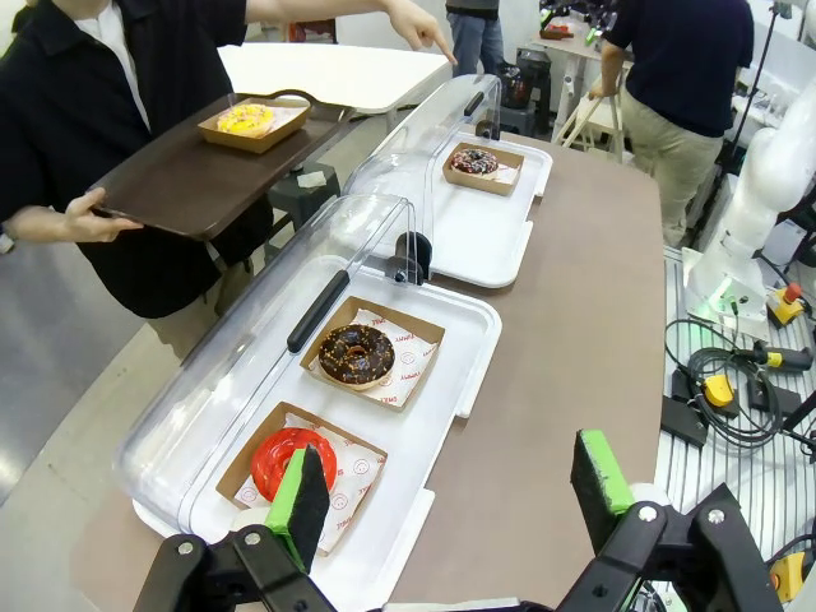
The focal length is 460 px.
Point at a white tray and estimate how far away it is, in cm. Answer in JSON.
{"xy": [358, 576], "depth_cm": 40.5}
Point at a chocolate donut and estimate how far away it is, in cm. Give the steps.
Pixel: (355, 353)
Endpoints: (324, 339), (389, 371)
Span in the image = √((389 - 324)² + (371 - 339)²) = 72 px
True span ≈ 9.3 cm
Distance = focal length · true span / span in the image = 460 · 9.3 / 72 = 59.4 cm
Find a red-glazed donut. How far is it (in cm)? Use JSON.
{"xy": [270, 459], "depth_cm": 46.2}
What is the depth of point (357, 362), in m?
0.553
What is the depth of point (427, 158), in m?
0.598
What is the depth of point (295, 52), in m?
1.571
